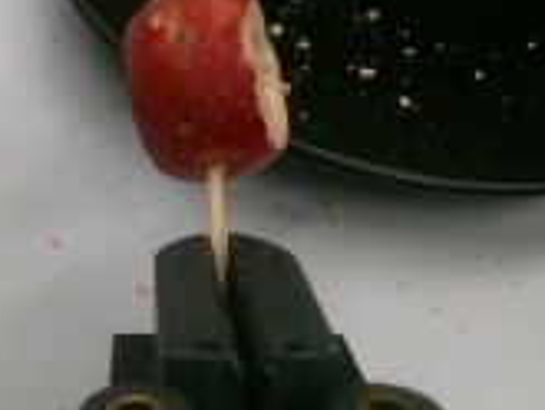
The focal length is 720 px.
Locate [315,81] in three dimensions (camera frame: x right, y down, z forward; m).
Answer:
(0.011, -0.034, 0.209)

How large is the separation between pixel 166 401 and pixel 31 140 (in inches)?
5.08

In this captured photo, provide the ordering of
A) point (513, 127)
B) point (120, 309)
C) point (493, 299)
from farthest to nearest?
point (513, 127) → point (493, 299) → point (120, 309)

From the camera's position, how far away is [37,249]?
16.1 centimetres

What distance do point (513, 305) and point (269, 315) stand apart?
11.6 centimetres

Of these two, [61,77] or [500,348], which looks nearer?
[500,348]

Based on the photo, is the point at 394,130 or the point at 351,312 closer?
the point at 351,312

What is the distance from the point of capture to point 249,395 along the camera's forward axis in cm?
8.2

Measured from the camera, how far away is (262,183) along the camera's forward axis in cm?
19.2

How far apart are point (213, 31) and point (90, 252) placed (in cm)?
8.3

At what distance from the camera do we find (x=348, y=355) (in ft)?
0.27

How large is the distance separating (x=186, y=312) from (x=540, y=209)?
0.15 metres

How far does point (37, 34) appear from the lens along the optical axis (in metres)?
0.21

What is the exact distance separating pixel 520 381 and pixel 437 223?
46 mm

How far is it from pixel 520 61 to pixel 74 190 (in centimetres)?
14.4

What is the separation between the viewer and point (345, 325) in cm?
16.8

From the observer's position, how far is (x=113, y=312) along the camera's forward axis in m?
0.15

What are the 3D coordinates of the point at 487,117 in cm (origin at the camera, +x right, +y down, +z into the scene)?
(5.8, -2.4, 21.3)

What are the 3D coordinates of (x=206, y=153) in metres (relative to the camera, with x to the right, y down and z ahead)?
(-0.010, -0.007, 0.102)

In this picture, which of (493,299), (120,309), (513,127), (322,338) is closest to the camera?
(322,338)

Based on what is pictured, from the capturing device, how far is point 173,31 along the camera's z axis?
0.317 feet

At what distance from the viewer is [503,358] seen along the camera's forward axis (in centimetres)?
17.3
